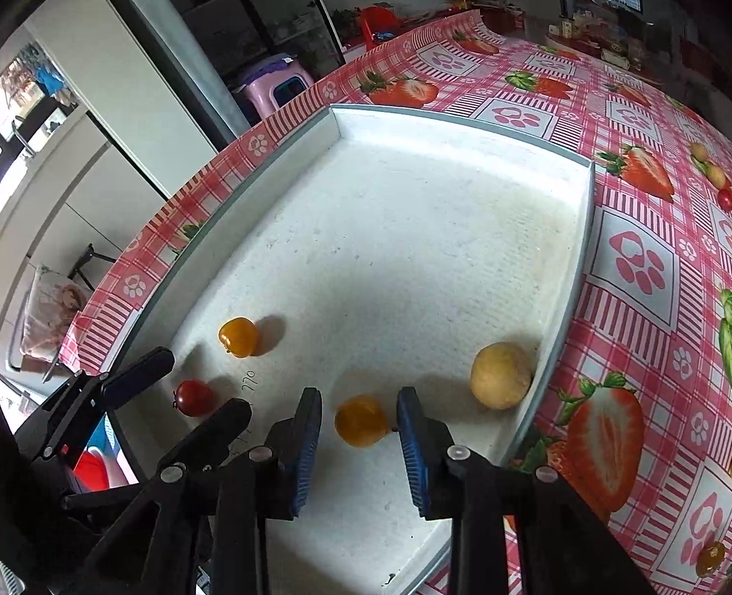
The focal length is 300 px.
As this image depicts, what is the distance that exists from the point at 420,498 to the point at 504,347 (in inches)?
2.60

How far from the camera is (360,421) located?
0.111 m

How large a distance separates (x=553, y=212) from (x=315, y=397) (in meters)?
0.171

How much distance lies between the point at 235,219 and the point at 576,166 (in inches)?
9.03

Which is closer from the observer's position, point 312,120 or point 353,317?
point 353,317

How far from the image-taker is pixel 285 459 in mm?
72

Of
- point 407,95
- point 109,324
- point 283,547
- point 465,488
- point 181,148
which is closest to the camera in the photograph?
point 465,488

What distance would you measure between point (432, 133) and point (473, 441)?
0.197 meters

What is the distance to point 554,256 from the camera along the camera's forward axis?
0.142 metres

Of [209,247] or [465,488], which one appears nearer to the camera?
[465,488]

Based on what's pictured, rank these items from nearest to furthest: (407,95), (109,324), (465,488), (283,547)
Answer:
(465,488) → (283,547) → (109,324) → (407,95)

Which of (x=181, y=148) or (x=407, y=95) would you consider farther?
(x=181, y=148)

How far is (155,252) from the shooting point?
18.8 cm

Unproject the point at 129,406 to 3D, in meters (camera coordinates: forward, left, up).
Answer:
(0.154, 0.168, -0.073)

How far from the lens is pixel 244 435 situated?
13.4 centimetres

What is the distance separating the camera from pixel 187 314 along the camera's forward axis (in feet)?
0.616

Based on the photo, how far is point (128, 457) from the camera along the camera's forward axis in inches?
4.33

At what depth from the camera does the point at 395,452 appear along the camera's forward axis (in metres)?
0.116

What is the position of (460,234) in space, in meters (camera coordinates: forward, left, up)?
(0.163, -0.053, 0.036)

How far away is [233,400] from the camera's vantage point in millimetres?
124

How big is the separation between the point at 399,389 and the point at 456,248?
81mm

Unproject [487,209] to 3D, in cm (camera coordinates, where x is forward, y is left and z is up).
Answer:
(16.7, -7.3, 5.4)

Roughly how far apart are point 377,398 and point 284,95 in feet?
4.589
